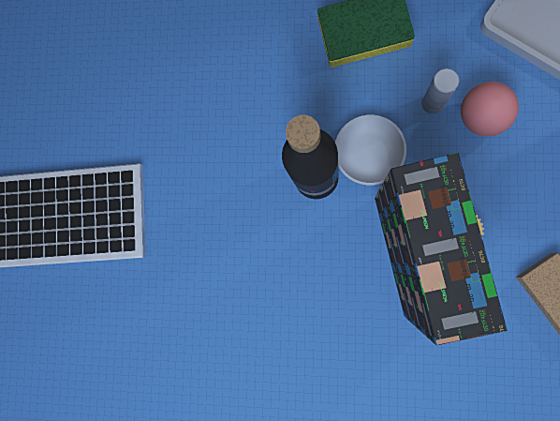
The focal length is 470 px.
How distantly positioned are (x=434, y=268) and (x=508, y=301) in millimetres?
252

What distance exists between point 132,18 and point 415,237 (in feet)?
1.756

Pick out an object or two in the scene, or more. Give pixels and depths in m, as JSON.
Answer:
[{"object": "bottle", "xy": [310, 157], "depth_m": 0.449}, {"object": "box", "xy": [558, 296], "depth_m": 0.566}, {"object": "sponge", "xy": [365, 26], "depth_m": 0.624}, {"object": "cylinder", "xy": [440, 90], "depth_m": 0.547}]

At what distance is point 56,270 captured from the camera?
0.674 m

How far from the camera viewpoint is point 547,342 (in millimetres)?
582

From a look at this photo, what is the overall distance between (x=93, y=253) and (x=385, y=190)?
40.5cm

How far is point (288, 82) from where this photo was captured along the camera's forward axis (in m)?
0.659

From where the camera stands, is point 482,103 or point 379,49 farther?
point 379,49

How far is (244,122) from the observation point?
661 mm

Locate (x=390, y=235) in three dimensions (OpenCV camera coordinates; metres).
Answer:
(0.128, 0.029, 0.550)

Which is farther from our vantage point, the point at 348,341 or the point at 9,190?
the point at 9,190

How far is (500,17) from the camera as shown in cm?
62.7

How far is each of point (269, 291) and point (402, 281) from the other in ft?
0.600

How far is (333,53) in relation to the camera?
626 mm

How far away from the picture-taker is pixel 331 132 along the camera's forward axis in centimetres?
64.4

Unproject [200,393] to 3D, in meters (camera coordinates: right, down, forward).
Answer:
(-0.105, 0.243, 0.631)

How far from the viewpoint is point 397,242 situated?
1.628 feet

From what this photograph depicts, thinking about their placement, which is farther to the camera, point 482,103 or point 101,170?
point 101,170
